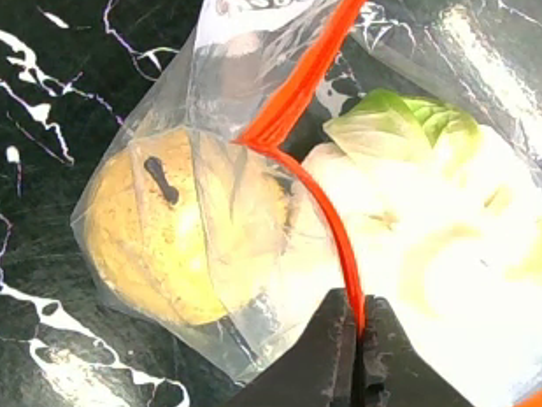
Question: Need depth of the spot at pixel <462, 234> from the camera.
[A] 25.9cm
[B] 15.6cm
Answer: A

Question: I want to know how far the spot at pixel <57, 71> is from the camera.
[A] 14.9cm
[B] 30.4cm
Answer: B

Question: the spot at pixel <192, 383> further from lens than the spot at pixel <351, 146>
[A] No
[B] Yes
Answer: B

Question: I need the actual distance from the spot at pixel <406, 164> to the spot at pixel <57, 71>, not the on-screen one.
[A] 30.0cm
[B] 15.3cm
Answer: B

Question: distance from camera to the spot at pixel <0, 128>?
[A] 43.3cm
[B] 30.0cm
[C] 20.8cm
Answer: B

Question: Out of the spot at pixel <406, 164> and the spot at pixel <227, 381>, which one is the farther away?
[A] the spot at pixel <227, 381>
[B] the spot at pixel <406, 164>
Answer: A

